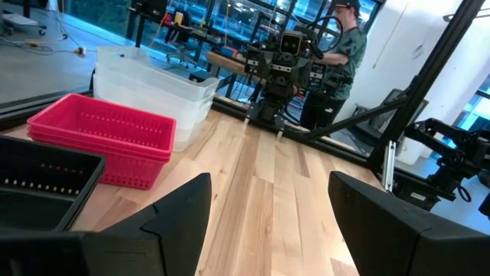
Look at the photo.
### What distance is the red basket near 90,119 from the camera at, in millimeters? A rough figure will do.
376 mm, roughly.

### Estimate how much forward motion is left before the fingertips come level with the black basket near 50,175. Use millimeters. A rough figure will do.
Roughly 130 mm ahead of the tips.

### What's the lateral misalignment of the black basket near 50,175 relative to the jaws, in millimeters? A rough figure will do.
It comes to 216 mm to the left.

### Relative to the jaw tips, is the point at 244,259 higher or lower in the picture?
In the picture, the point at 244,259 appears lower than the jaw tips.

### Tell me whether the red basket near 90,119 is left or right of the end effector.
The red basket near 90,119? left.

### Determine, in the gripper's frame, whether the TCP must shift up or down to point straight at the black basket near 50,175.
It's down.

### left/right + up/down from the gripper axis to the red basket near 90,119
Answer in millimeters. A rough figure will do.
The gripper should go 251 mm to the left and 43 mm down.

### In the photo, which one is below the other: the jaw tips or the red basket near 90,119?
The jaw tips appear below the red basket near 90,119 in the photo.

